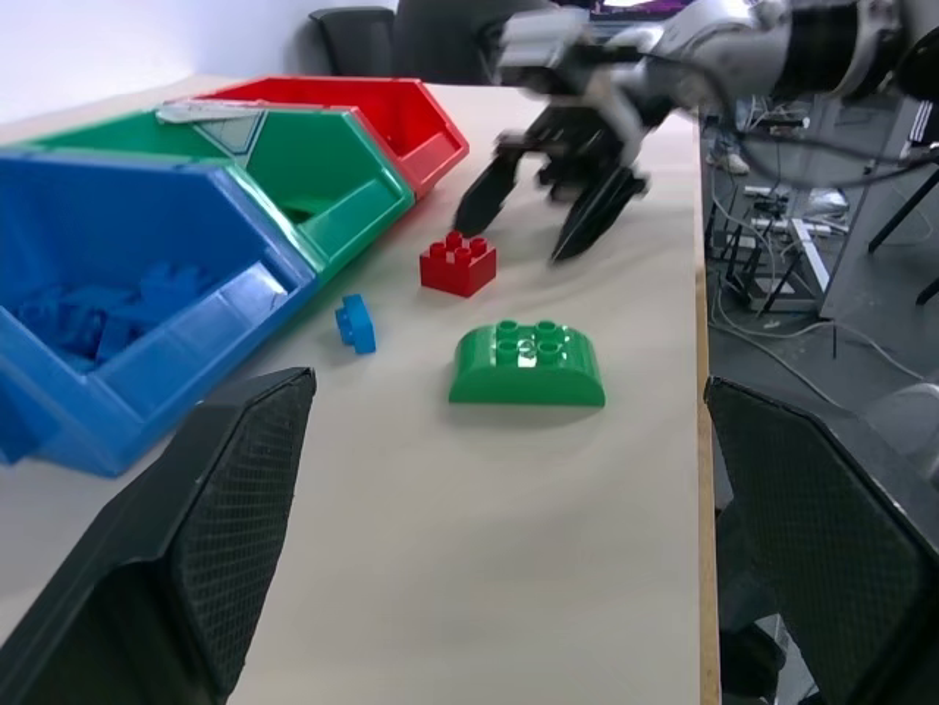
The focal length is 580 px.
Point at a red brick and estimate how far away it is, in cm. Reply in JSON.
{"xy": [457, 265], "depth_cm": 31.1}
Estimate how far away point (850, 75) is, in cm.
32.0
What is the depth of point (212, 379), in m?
0.210
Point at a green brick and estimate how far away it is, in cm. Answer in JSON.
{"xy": [525, 364], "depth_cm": 23.0}
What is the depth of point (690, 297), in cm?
30.2
